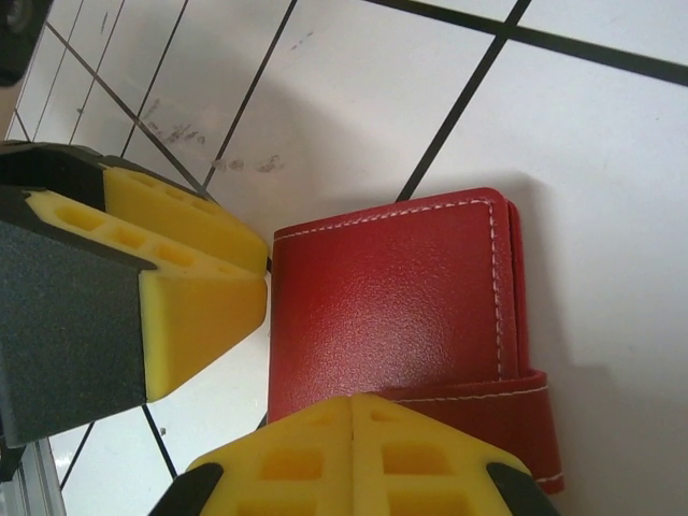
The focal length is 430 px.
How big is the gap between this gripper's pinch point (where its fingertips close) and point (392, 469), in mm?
24

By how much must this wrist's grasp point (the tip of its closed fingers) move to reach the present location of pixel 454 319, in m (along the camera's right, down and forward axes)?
(0.023, -0.021, 0.004)

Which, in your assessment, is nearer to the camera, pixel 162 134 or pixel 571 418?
pixel 571 418

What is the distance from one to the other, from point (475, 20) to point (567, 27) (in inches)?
1.03

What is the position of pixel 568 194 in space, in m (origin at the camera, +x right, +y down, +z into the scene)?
(0.052, -0.016, 0.098)

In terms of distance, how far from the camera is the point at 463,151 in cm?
11.7

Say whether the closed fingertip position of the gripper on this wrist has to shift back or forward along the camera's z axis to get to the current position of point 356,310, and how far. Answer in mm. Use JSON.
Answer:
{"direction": "forward", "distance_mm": 19}

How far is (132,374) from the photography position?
0.327 ft

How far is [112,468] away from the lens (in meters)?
0.212

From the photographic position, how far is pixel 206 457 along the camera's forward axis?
0.066 metres

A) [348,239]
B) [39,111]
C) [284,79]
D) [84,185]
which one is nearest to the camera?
[348,239]

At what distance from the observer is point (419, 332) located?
10.1cm

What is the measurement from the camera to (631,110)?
9.2cm

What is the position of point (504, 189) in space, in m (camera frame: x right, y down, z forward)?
(0.041, -0.019, 0.108)

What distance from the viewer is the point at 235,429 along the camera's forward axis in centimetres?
15.8

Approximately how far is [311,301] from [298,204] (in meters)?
0.047

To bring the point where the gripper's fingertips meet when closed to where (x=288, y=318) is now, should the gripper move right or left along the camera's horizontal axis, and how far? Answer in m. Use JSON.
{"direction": "left", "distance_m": 0.018}

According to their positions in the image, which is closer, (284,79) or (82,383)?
(82,383)

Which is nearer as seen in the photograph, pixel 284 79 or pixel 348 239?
pixel 348 239

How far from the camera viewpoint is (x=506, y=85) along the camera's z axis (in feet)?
0.366

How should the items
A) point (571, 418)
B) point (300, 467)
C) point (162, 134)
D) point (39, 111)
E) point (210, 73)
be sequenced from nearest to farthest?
point (300, 467), point (571, 418), point (210, 73), point (162, 134), point (39, 111)

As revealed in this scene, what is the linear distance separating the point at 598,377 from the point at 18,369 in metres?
0.126

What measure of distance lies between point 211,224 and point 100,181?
3.9 cm

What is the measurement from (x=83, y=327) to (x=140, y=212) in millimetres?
63

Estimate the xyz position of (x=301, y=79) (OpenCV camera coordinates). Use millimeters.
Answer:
(-16, -72, 165)

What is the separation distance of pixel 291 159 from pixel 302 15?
0.202 ft

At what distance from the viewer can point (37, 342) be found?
92mm
